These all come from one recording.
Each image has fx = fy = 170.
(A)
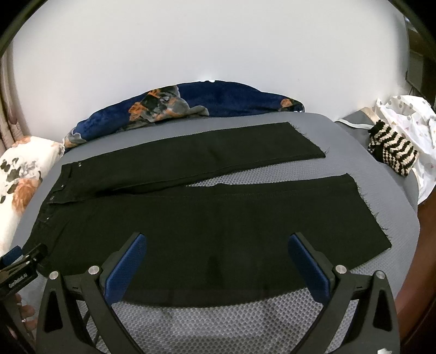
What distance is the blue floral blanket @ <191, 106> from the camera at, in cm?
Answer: about 50.9 centimeters
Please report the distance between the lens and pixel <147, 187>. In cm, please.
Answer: about 30.3 centimeters
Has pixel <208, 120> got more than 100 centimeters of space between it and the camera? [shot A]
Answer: nope
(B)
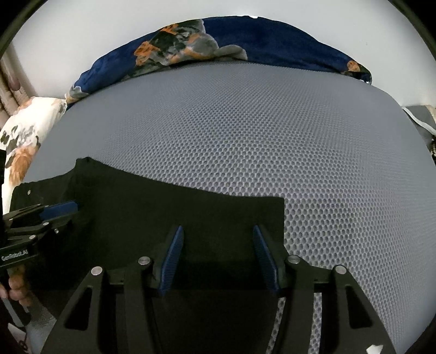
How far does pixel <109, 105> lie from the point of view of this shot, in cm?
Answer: about 30.1 centimeters
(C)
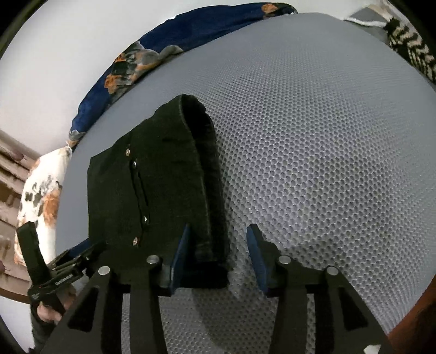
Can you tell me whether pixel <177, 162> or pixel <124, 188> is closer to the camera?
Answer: pixel <177, 162>
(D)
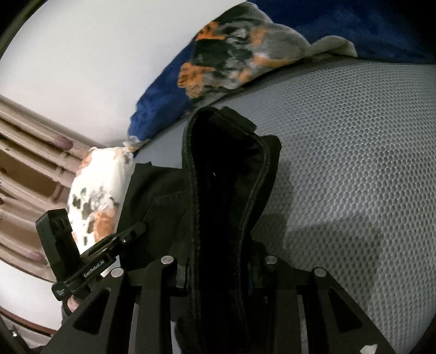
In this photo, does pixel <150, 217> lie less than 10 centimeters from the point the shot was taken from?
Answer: nope
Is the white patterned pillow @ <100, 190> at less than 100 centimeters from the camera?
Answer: yep
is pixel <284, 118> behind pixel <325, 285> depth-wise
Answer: yep
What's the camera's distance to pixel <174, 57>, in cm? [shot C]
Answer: about 38.3 centimeters
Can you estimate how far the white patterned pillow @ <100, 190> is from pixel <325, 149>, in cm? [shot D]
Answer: about 66.8 centimeters
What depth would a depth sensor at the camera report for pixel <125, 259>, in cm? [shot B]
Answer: about 12.5 centimeters
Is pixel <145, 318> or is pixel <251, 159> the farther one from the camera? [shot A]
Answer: pixel <251, 159>
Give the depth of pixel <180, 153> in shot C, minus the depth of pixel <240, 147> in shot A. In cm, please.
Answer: -24.7 centimeters
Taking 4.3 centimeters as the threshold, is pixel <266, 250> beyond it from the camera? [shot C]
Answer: yep
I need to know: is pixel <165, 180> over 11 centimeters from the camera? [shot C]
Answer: yep
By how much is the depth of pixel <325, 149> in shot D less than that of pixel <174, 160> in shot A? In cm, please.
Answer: 25.4 centimeters
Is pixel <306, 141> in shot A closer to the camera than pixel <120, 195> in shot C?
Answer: nope
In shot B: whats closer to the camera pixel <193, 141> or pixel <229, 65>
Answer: pixel <193, 141>
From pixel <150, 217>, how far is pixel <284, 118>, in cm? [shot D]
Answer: about 21.2 centimeters
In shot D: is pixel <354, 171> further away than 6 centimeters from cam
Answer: yep
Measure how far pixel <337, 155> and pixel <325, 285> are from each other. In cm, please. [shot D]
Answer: about 9.6 centimeters
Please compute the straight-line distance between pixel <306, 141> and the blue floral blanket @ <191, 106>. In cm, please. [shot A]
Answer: about 37.6 centimeters
